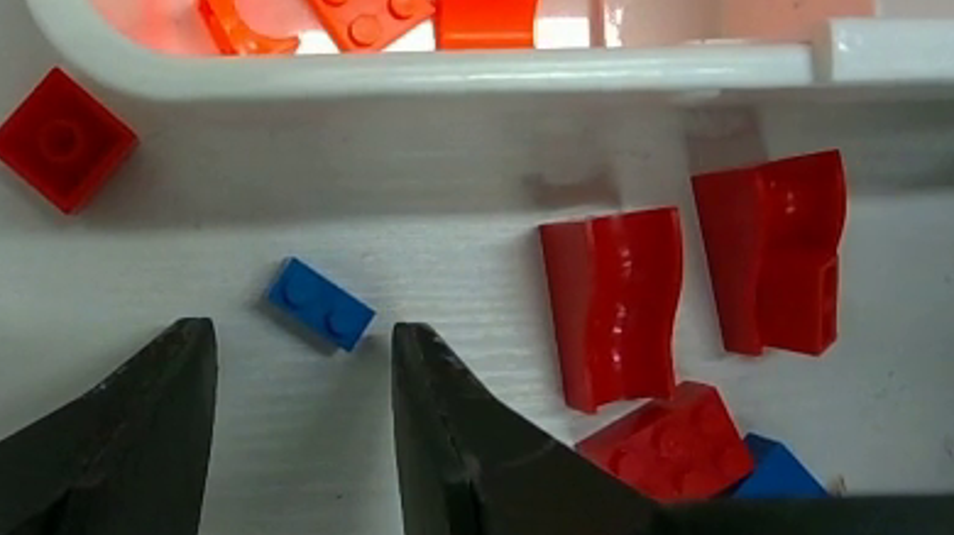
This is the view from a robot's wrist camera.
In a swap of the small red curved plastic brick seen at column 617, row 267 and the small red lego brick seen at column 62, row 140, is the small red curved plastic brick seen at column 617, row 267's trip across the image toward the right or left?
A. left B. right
A
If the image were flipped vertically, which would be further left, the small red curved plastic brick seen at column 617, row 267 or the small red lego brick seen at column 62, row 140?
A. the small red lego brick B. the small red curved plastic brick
A
